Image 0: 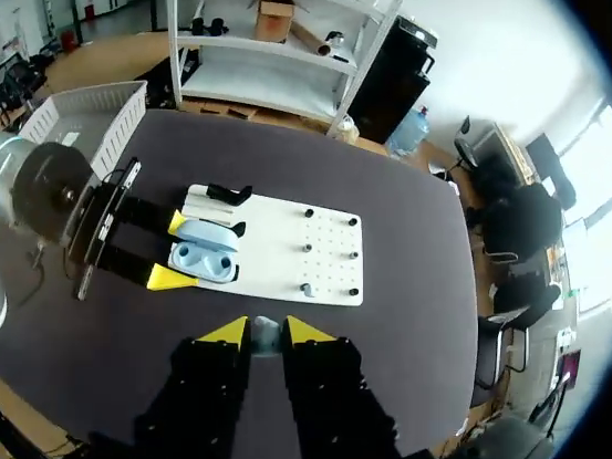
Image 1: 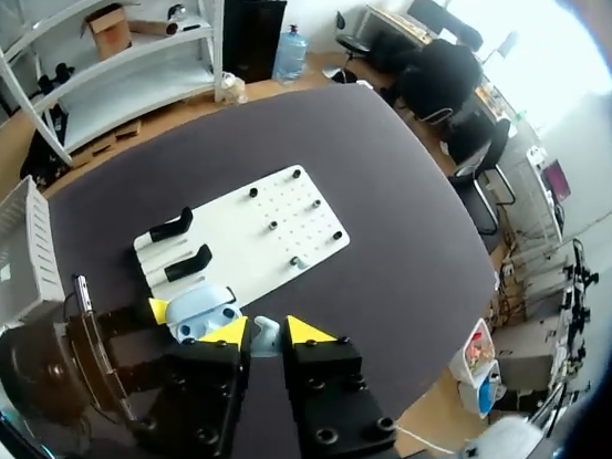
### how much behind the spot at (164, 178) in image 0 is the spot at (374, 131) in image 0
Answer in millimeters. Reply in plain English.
Depth difference is 1328 millimetres.

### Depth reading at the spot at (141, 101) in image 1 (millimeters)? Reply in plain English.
I'd say 1035 millimetres.

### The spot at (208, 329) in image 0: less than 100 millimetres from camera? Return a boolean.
False

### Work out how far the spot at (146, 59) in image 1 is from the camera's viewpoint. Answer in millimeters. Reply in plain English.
The camera is 1053 millimetres from the spot at (146, 59) in image 1.

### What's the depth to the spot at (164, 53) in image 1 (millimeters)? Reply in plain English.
1113 millimetres, roughly.

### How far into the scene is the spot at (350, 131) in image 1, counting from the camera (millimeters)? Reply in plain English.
472 millimetres or so.

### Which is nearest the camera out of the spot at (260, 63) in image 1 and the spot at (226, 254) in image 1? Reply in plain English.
The spot at (226, 254) in image 1, by the look of it.

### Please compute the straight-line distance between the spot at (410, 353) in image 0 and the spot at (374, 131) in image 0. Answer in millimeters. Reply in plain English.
About 1681 millimetres apart.

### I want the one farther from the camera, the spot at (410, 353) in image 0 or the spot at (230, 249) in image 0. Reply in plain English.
The spot at (410, 353) in image 0 is the more distant one.

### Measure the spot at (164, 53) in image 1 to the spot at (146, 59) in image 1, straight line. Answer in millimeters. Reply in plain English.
Close to 140 millimetres.

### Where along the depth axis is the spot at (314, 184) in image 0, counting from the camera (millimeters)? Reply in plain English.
Approximately 425 millimetres.

